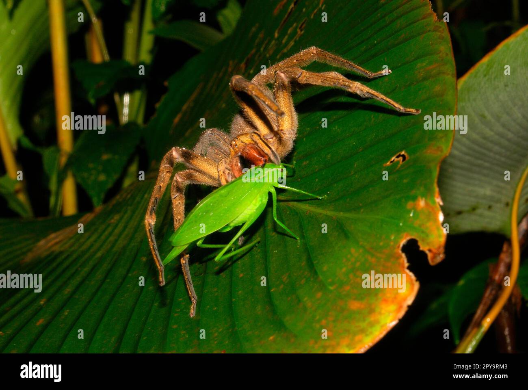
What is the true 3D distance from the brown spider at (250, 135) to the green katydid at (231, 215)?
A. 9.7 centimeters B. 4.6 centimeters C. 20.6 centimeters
B
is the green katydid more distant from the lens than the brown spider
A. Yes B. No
B
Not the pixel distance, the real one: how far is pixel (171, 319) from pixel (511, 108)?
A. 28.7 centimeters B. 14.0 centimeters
B
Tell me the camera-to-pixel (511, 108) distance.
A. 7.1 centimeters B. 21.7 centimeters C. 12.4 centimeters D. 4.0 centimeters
B
